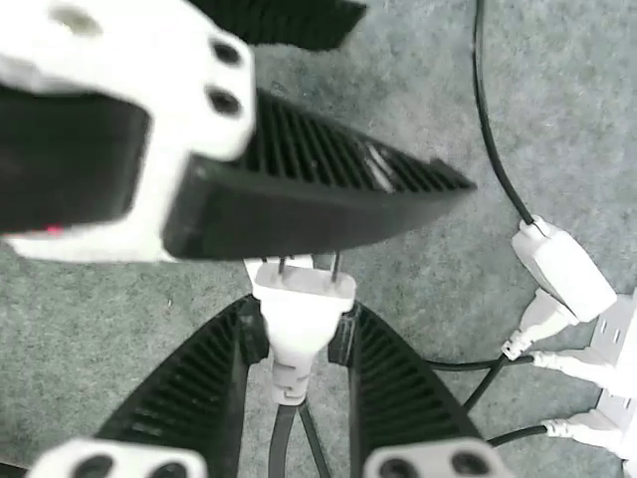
<question>What would you say the width of the plug seen at (558, 263) is?
[A] 28 mm
[B] 16 mm
[C] 10 mm</question>
<answer>A</answer>
<question>Figure out the length of the plug seen at (558, 263).
[A] 59 mm
[B] 29 mm</question>
<answer>A</answer>
<question>I'd like the distance from the camera to the plug seen at (558, 263).
[A] 210 mm
[B] 96 mm</question>
<answer>A</answer>
